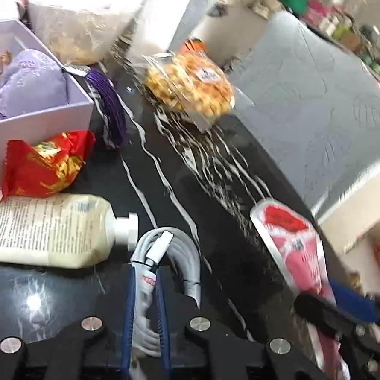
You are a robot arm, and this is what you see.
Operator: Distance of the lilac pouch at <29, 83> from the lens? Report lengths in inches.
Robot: 6.0 in
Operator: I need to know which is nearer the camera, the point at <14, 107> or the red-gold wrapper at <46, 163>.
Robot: the red-gold wrapper at <46, 163>
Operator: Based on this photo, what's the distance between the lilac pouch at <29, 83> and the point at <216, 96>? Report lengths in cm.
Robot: 19.7 cm
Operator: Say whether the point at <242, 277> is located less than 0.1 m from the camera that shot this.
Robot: no
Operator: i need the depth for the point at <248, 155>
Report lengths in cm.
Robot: 31.7 cm
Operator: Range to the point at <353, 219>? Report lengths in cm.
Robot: 140.4 cm
